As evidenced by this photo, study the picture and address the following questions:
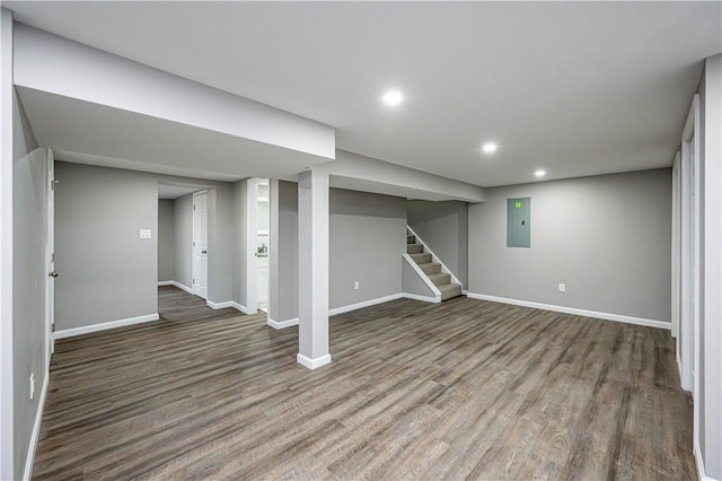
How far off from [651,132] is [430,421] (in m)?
3.25

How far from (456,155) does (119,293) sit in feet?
16.2

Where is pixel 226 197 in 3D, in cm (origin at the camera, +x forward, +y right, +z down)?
(564, -240, -77)

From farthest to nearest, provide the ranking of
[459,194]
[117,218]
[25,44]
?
1. [459,194]
2. [117,218]
3. [25,44]

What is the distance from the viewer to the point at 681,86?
2.03 metres

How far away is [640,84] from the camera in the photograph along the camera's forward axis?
6.60 feet

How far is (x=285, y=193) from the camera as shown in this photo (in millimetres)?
4492

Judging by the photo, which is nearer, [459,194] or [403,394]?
[403,394]

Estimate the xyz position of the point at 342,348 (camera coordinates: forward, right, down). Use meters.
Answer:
(3.71, -0.22, 1.26)

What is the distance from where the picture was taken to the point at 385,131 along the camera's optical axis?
114 inches

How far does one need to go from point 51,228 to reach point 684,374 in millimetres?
6382

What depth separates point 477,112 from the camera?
8.13 ft

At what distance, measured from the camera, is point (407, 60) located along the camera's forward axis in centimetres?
174

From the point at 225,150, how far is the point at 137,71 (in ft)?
2.50

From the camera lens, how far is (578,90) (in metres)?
2.10

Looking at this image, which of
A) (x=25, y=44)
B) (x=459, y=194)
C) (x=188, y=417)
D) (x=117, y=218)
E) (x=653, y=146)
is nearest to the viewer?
(x=25, y=44)

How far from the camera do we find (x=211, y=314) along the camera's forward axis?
5.21 meters

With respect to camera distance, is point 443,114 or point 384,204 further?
point 384,204

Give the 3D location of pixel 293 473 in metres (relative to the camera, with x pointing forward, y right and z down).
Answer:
(1.79, -0.38, 1.32)

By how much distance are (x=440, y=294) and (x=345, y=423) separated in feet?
13.6

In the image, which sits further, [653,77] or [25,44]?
[653,77]

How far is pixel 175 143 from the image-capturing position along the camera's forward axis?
2.26m

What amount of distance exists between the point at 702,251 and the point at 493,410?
1.66 metres
